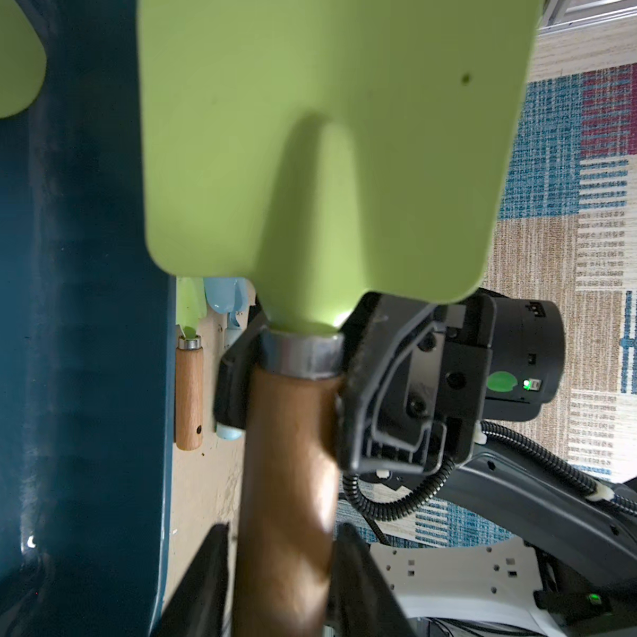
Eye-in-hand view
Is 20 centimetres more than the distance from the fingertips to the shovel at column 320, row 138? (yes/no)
yes
